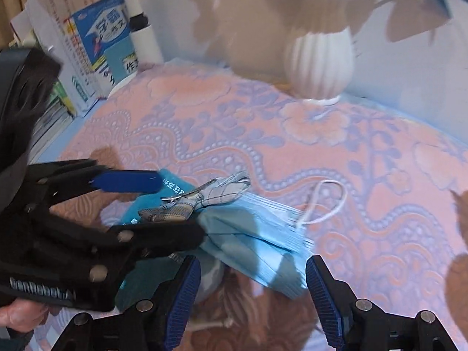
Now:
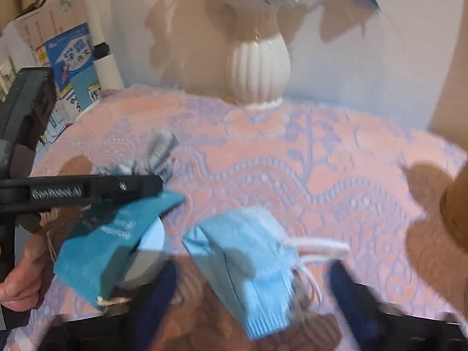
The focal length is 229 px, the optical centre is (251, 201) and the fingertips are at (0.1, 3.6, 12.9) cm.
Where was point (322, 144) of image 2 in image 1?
[383, 159]
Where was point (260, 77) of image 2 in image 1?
[324, 72]
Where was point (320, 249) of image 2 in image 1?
[373, 280]
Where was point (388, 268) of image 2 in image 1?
[428, 304]
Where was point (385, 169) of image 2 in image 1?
[439, 196]
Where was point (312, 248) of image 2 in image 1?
[366, 279]
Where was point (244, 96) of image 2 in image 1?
[303, 89]
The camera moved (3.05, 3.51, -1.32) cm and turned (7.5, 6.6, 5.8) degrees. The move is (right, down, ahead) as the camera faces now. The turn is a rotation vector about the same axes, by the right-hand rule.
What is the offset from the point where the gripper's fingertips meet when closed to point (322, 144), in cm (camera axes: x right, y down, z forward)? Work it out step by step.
Same point in image 1: (383, 159)
Lens distortion: too large to triangulate
Depth ≈ 24.4 cm
Right of the camera ≈ 8.1 cm
Down from the camera ≈ -6.4 cm
Offset = (right, down, depth) - fingertips = (8.1, -6.4, 24.4) - (0.1, 3.6, 12.9) = (8.0, -10.0, 11.5) cm
Would the fingertips close on that exact spot? no
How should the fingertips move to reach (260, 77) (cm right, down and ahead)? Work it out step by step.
Same point in image 1: (324, 72)
Lens distortion: too large to triangulate
Depth ≈ 26.1 cm
Right of the camera ≈ 1.2 cm
Down from the camera ≈ -15.8 cm
Offset = (right, down, depth) - fingertips = (1.2, -15.8, 26.1) - (0.1, 3.6, 12.9) = (1.1, -19.4, 13.2) cm
Would the fingertips close on that exact spot? no
